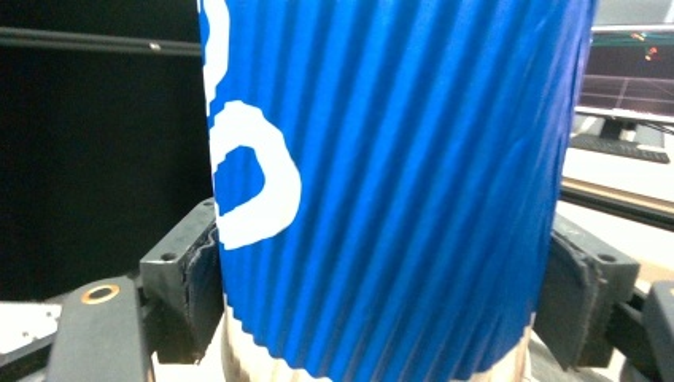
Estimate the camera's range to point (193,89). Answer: about 1.252 m
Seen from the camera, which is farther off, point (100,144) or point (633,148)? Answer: point (633,148)
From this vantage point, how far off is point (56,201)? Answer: about 1.068 m
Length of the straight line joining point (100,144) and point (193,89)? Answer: about 0.353 m
